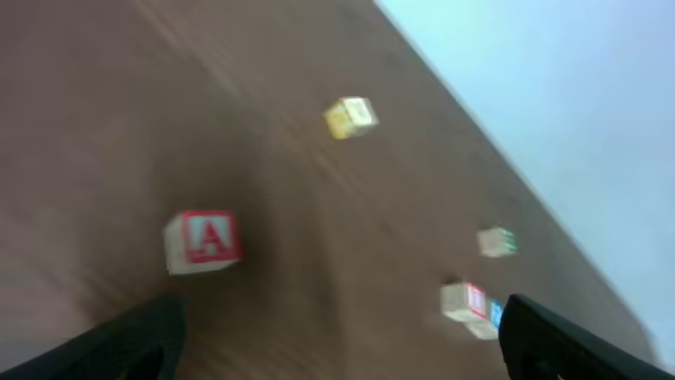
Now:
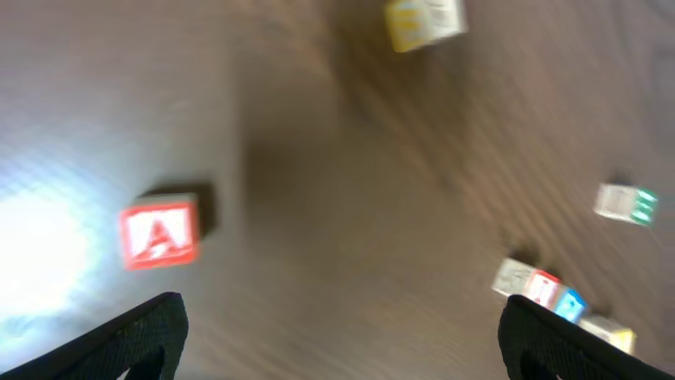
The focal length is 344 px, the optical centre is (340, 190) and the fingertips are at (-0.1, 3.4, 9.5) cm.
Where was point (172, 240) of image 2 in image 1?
[219, 241]
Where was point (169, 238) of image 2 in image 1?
[217, 240]
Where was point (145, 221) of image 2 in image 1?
[200, 220]
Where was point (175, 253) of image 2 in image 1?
[222, 253]
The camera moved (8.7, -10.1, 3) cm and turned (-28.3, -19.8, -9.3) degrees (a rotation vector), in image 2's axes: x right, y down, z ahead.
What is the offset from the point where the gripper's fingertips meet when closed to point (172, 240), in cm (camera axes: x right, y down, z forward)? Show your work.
Match in image 1: (219, 241)
Lens distortion: small
Corrected for the turn = (219, 241) rotated by (28.3, 19.8, 9.3) degrees = (349, 56)
Parallax in y = 56 − 240 = -184 px
Pixels from centre = 56 − 190 = -134 px
Depth = (focal length × move down − pixels from centre × move ahead) ÷ parallax = (344 × (-10.1) − (-134) × 3) ÷ (-184) = (-3474.4 − (-402)) ÷ (-184) = -3072.4 ÷ (-184) = 16.7 cm
Right of the camera = (x − centre x) × depth ÷ focal length = (172 − 340) × 16.7 ÷ 344 = -8.2 cm
Down from the camera = (y − centre y) × depth ÷ focal length = (240 − 190) × 16.7 ÷ 344 = 2.4 cm
From the fingertips = (right, down, depth) − fingertips = (-8.2, 2.4, 16.7) − (-0.1, 3.4, 9.5) = (-8.1, -1.0, 7.2) cm
Is that point where the fingertips would close? no
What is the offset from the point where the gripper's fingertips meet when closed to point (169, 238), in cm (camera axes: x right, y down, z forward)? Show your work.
Match in image 1: (217, 240)
Lens distortion: small
Corrected for the turn = (217, 240) rotated by (28.3, 19.8, 9.3) degrees = (347, 54)
Parallax in y = 54 − 238 = -184 px
Pixels from centre = 54 − 190 = -136 px
Depth = (focal length × move down − pixels from centre × move ahead) ÷ parallax = (344 × (-10.1) − (-136) × 3) ÷ (-184) = (-3474.4 − (-408)) ÷ (-184) = -3066.4 ÷ (-184) = 16.7 cm
Right of the camera = (x − centre x) × depth ÷ focal length = (169 − 340) × 16.7 ÷ 344 = -8.3 cm
Down from the camera = (y − centre y) × depth ÷ focal length = (238 − 190) × 16.7 ÷ 344 = 2.3 cm
From the fingertips = (right, down, depth) − fingertips = (-8.3, 2.3, 16.7) − (-0.1, 3.4, 9.5) = (-8.2, -1.1, 7.2) cm
Is that point where the fingertips would close? no
